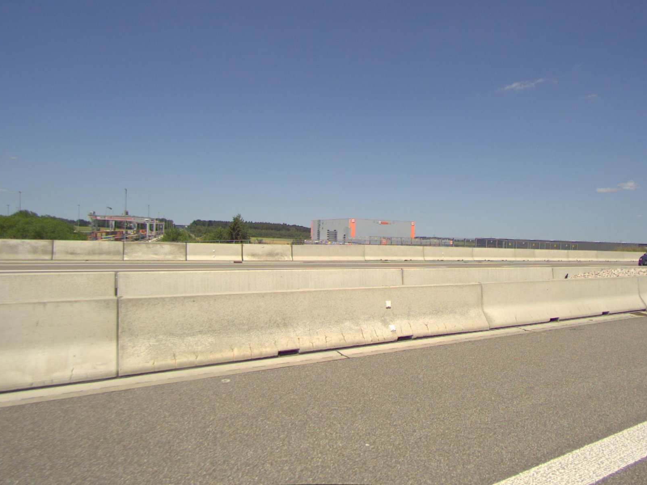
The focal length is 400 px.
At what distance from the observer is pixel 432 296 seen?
677cm

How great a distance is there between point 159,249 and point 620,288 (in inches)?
897

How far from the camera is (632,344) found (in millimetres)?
6221

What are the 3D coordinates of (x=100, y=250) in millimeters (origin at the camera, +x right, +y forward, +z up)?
(-12927, 23233, -452)

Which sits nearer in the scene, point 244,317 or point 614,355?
point 244,317

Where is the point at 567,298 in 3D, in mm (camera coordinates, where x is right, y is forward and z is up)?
(5438, 8778, -1202)

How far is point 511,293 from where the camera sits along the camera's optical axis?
25.7ft

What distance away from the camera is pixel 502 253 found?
3872cm

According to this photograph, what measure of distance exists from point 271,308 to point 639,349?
5.57 meters

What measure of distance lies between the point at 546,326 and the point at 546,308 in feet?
2.88

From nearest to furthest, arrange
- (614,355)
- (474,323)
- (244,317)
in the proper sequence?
1. (244,317)
2. (614,355)
3. (474,323)

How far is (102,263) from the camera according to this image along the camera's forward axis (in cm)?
2008

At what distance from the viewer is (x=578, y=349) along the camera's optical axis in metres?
5.76

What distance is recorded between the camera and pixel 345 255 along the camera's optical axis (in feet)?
98.4

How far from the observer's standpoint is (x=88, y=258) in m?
22.6

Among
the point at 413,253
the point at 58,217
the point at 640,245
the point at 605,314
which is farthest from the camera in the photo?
the point at 58,217

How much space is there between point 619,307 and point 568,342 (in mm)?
4608

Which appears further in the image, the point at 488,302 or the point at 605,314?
the point at 605,314

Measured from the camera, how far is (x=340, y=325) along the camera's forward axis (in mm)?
5789

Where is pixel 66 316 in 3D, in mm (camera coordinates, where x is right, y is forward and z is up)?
(-2700, 4212, -743)

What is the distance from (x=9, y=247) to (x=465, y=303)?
2419 cm

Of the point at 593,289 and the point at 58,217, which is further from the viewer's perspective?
the point at 58,217

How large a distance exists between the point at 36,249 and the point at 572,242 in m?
52.6
